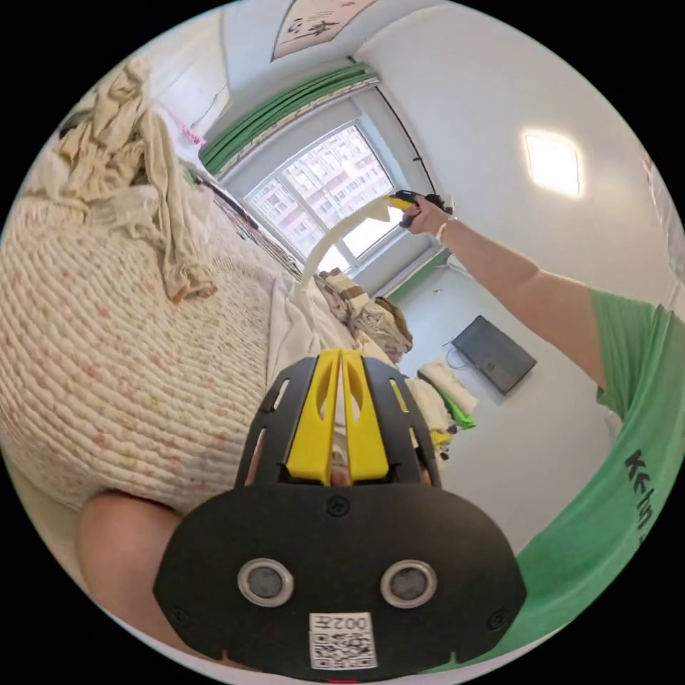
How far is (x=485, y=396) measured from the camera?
1.88m

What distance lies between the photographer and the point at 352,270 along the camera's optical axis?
116.83 inches

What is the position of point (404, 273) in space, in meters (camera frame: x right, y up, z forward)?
(0.928, 1.182, 2.962)

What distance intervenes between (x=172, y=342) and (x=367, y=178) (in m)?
3.10

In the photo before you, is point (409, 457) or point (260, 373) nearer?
point (409, 457)

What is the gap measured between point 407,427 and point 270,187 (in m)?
2.80

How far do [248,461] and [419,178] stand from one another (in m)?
3.40

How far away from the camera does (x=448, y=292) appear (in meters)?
2.72

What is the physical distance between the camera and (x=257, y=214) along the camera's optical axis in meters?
1.89

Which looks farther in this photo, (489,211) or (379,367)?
(489,211)

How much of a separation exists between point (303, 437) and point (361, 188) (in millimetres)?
3114

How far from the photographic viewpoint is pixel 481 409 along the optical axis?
185.4cm

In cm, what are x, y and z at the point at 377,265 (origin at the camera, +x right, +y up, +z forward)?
(48.5, 127.2, 288.4)

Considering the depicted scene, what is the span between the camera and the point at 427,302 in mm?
2857

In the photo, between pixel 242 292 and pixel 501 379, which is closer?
pixel 242 292

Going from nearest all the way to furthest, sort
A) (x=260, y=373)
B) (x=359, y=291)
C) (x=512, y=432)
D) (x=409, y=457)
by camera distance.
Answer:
(x=409, y=457)
(x=260, y=373)
(x=359, y=291)
(x=512, y=432)

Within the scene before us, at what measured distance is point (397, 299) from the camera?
3.10 meters

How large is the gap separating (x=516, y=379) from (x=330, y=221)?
2.98 metres

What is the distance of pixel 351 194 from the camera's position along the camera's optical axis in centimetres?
225.8

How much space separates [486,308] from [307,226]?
2625mm

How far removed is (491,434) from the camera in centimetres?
168.0

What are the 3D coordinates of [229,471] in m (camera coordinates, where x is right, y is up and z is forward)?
(-0.092, -0.097, 0.125)

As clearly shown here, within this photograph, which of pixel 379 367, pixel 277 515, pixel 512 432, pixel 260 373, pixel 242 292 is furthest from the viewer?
pixel 512 432
